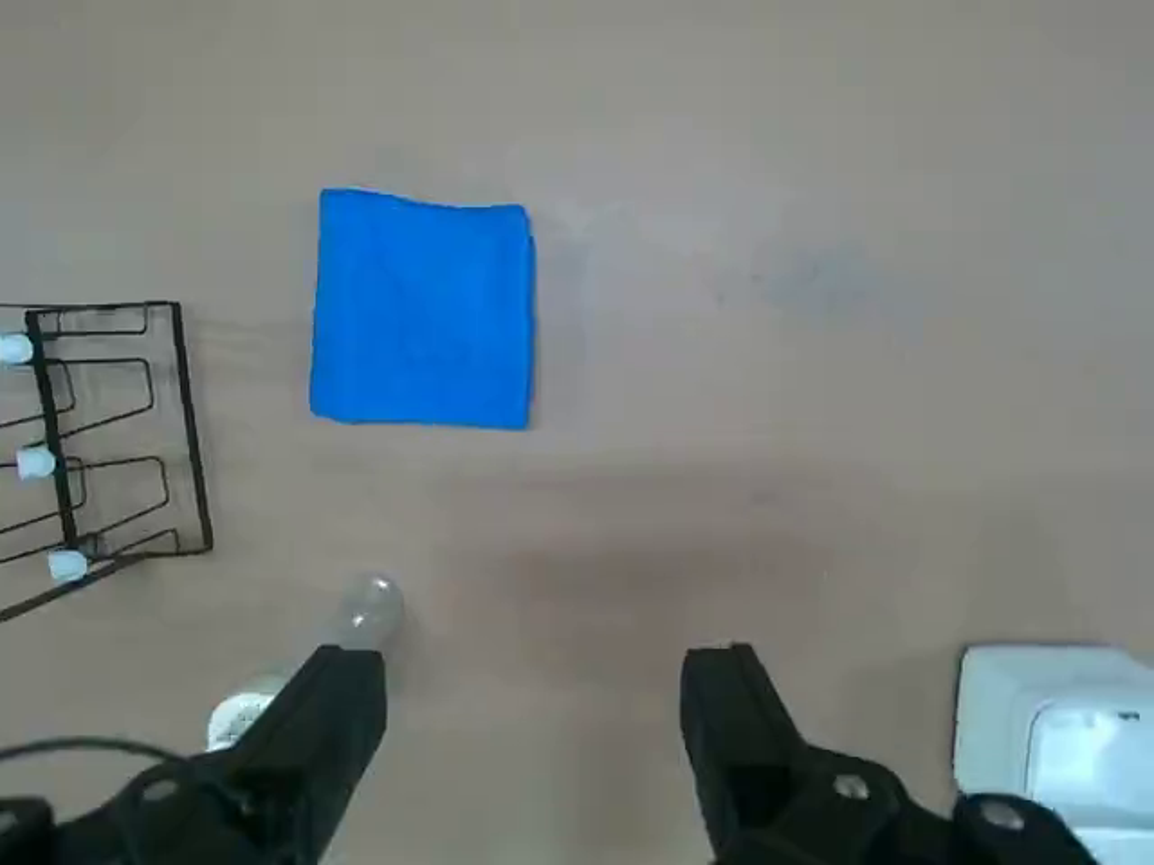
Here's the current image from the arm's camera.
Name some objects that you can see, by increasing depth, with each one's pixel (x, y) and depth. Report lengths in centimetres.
1. white plastic container: [1068, 728]; 51.6 cm
2. blue folded cloth: [424, 312]; 58.4 cm
3. black wire rack: [146, 339]; 60.8 cm
4. clear plastic bottle: [368, 615]; 61.3 cm

